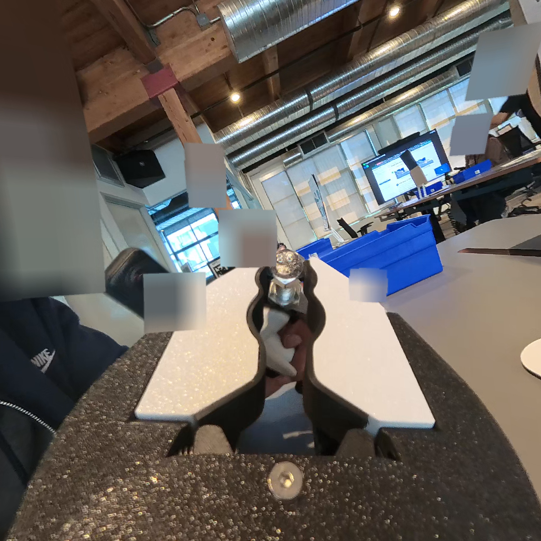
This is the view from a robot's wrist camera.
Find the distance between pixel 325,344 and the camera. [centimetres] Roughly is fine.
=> 8cm, roughly.
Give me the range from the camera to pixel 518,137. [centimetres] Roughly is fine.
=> Maybe 320cm.
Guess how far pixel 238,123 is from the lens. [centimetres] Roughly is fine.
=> 467cm from the camera.
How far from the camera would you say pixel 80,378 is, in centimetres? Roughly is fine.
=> Roughly 38cm from the viewpoint.
